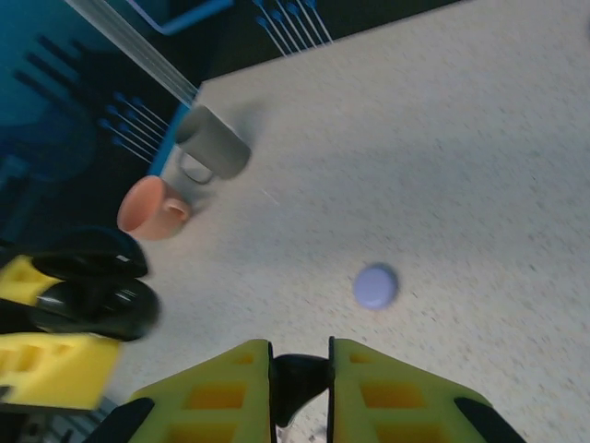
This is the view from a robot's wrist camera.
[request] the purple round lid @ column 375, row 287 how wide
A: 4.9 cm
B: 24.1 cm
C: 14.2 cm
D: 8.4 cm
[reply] A
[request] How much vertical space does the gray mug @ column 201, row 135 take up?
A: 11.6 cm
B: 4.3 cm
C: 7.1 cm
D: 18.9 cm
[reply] A
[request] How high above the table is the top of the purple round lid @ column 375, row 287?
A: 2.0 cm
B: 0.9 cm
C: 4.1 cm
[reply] A
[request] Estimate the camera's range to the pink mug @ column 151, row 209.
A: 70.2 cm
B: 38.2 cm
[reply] A
